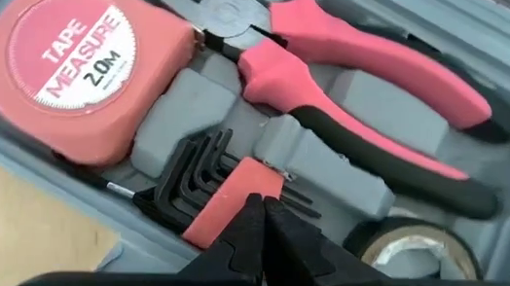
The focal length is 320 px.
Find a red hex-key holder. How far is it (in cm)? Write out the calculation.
Location: (221, 206)
Edge pixels: (203, 248), (269, 168)
Size in pixels = √((269 - 203)² + (248 - 168)²) = 104 px
True size ≈ 3.4 cm
Distance = focal length · true size / size in pixels = 320 · 3.4 / 104 = 10.5 cm
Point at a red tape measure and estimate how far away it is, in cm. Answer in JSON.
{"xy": [56, 71], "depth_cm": 10.2}
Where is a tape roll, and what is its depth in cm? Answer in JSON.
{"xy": [412, 256], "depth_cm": 10.9}
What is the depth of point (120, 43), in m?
0.11
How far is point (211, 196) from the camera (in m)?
0.11
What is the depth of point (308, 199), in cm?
11.1
